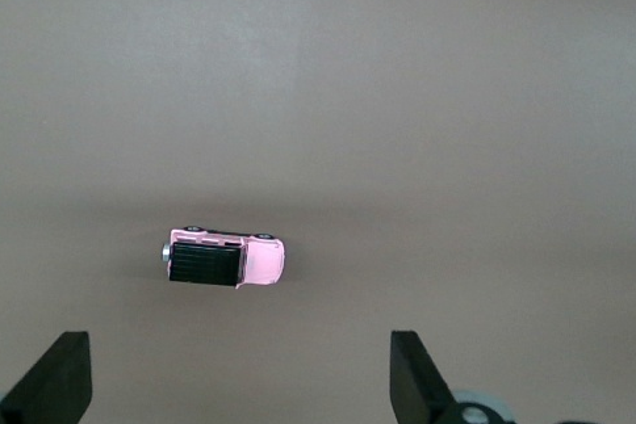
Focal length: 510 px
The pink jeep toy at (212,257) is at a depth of 21 in.
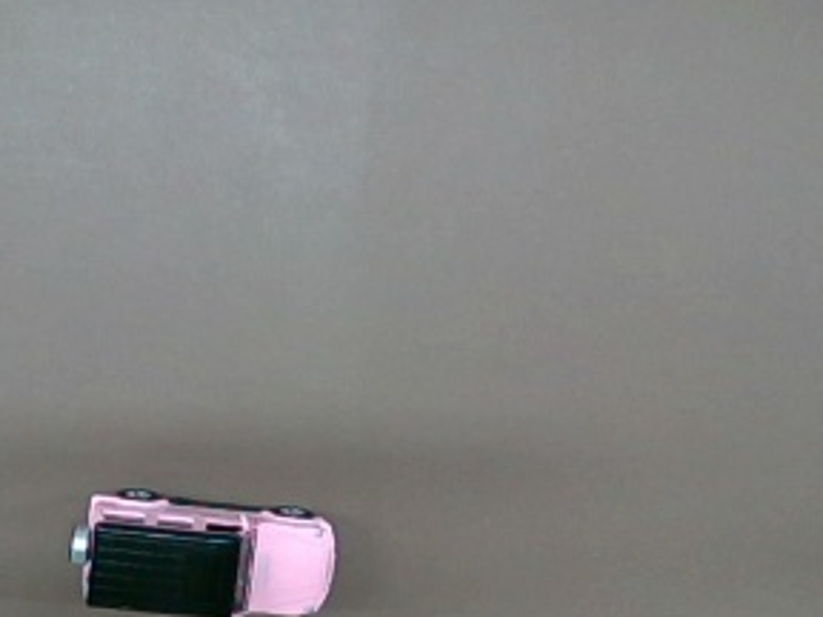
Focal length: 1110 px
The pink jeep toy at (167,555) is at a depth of 21 in.
